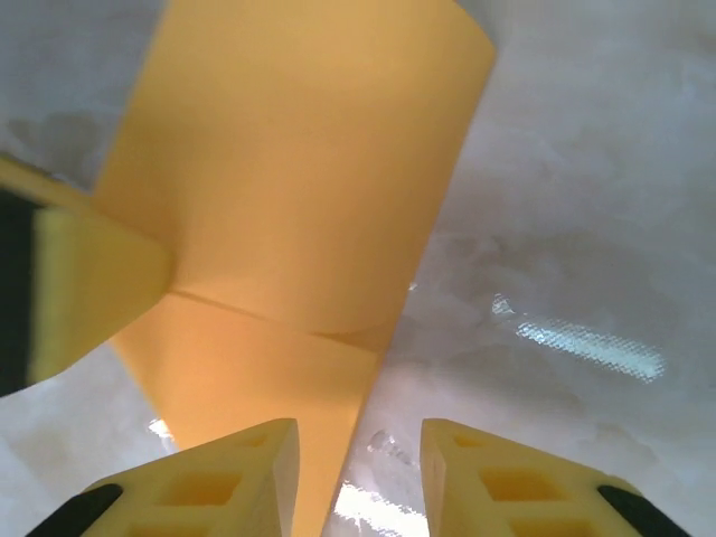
[request] Between point column 298, row 519 and point column 583, row 457, how far is it? Use cm.
[reply] 9.2 centimeters
[request] Depth order question: does point column 114, row 120 come after point column 370, row 82 going away from the camera? Write 1 for yes and 0 for no.
[reply] 1
[request] If you measured straight from point column 285, row 336 to point column 114, row 120 with a ruler, what would you get? Use cm.
[reply] 10.0 centimeters
[request] For this image, determine the depth of point column 86, row 311. Use cm.
[reply] 8.8 centimeters
